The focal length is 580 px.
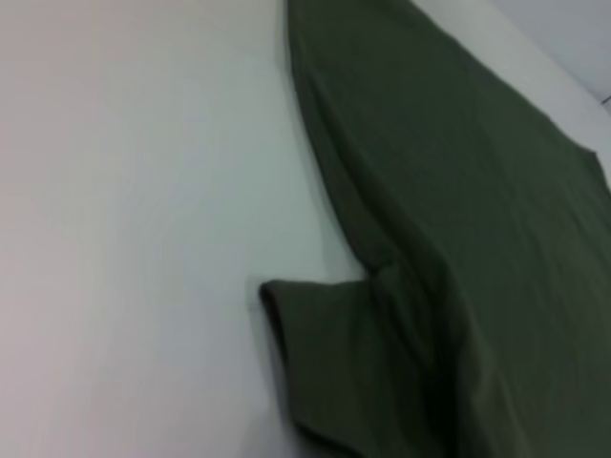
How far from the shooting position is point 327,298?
0.834 ft

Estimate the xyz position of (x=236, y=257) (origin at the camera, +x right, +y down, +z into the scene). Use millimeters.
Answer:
(-25, 10, 233)

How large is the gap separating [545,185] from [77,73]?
451 mm

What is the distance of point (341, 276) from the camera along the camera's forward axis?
0.271 meters

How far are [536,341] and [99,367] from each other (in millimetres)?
282

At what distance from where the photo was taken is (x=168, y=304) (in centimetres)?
19.9

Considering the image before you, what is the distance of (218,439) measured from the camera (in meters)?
0.183

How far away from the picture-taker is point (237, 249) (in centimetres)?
23.6

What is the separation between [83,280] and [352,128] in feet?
0.698

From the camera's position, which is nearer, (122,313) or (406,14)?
(122,313)

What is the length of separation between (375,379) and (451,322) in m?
0.045

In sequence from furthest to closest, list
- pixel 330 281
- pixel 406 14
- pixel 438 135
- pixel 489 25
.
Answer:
pixel 489 25, pixel 406 14, pixel 438 135, pixel 330 281

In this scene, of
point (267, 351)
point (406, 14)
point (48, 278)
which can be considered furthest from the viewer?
point (406, 14)

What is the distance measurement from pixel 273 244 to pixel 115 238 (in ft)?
0.241

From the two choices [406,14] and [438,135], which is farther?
[406,14]

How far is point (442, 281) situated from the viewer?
295mm

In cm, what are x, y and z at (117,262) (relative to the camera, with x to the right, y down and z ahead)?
(-6.1, 1.0, 19.5)

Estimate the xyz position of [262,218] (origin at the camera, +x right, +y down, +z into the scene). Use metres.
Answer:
(-0.016, -0.006, 0.258)

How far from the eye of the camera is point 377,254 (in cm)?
29.3

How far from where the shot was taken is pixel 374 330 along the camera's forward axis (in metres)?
0.260

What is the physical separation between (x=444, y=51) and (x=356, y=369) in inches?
16.60

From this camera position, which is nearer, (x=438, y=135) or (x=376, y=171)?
(x=376, y=171)

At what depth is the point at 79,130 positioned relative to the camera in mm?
217
